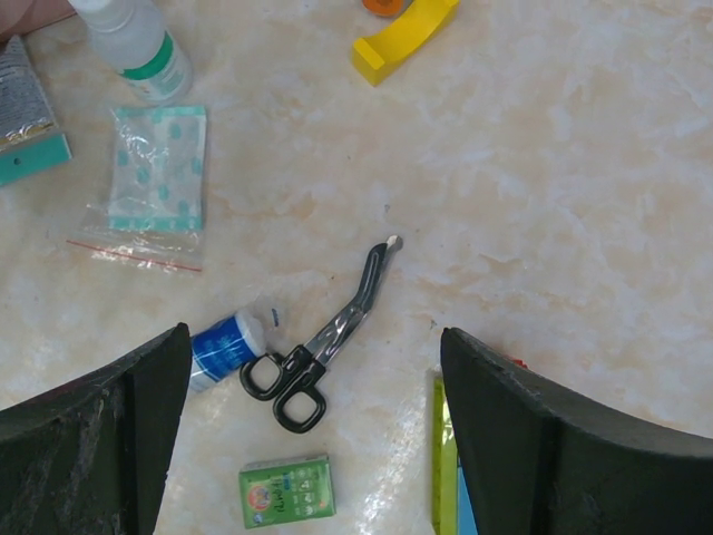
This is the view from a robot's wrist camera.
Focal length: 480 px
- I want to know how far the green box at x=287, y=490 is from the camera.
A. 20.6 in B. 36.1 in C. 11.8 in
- C
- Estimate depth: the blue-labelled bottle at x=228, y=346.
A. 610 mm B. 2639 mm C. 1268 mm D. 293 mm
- D
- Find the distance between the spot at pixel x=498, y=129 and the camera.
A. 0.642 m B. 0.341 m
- B
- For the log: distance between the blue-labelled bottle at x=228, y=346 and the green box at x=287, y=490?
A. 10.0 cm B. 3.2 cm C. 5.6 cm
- A
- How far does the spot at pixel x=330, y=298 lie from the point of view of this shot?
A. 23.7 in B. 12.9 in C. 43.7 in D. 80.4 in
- B
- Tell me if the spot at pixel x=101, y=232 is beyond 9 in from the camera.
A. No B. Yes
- B
